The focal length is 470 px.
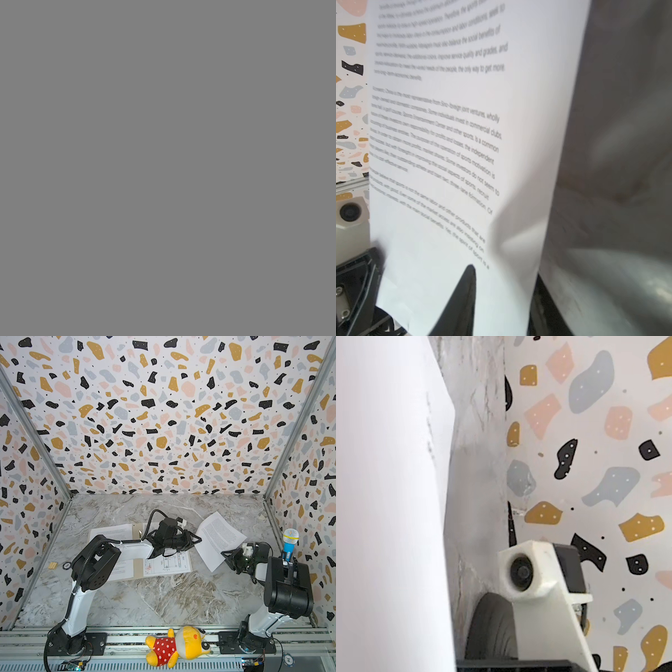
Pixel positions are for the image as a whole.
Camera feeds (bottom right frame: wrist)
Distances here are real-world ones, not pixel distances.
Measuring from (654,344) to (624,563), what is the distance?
213mm

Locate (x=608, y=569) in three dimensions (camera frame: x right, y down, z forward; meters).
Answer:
(0.107, 0.070, 0.560)

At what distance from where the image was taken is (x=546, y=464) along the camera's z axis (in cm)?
55.1

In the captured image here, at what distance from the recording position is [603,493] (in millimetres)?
547

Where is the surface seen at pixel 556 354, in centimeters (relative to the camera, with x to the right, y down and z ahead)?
(4.9, -14.7, 52.9)

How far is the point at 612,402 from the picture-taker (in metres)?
0.529

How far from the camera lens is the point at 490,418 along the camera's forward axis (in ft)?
1.386

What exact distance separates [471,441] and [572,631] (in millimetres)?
164

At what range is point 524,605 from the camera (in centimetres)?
29.6

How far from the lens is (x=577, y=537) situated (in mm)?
561

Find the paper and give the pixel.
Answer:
(370, 512)

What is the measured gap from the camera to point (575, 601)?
28.8 cm

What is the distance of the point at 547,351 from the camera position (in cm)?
53.0
